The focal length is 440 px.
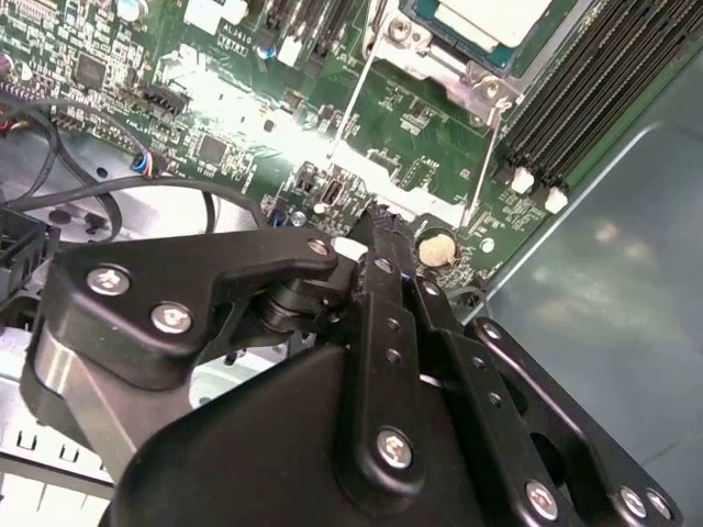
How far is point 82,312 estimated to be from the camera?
6.3 centimetres

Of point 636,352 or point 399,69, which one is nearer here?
point 399,69

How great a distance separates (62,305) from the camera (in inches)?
2.54

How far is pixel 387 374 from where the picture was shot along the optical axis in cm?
7.6

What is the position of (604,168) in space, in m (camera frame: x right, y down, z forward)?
(0.119, -0.043, 0.202)

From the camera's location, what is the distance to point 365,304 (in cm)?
9.6

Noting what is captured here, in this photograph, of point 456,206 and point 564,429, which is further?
point 456,206

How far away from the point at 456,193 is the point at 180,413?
0.18m

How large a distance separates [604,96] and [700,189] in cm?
5.7

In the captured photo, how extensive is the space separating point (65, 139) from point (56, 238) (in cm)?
6.4

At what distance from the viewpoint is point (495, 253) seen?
236 mm

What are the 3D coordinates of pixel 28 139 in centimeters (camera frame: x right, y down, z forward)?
(-15.6, -5.9, 20.9)

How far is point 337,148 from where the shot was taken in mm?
205

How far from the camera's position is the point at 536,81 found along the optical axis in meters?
0.19

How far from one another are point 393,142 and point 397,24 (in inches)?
1.97

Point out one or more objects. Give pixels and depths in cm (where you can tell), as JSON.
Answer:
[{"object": "cpu", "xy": [493, 12]}, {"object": "thin silver locking lever", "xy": [349, 104], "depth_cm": 19.3}]

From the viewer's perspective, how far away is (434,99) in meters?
0.19
